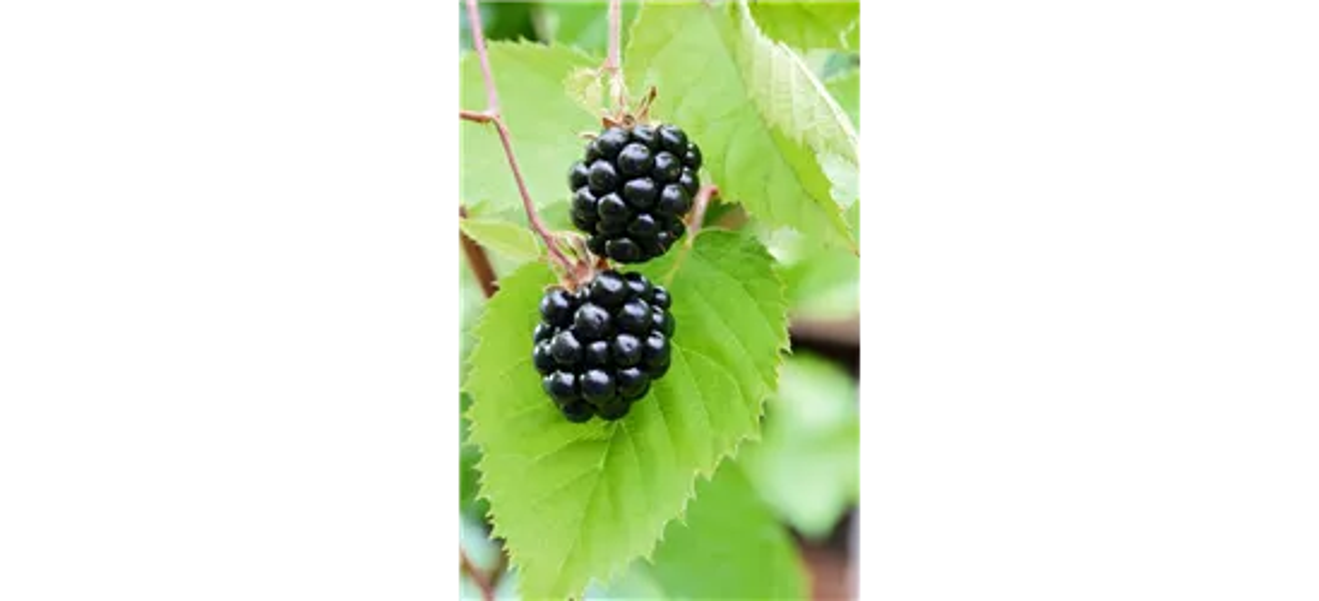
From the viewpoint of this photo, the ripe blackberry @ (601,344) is 0.332 m away.
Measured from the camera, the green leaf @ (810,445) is 0.383 m away.
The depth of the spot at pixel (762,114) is 0.337 m.
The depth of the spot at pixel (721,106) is 0.343 m.
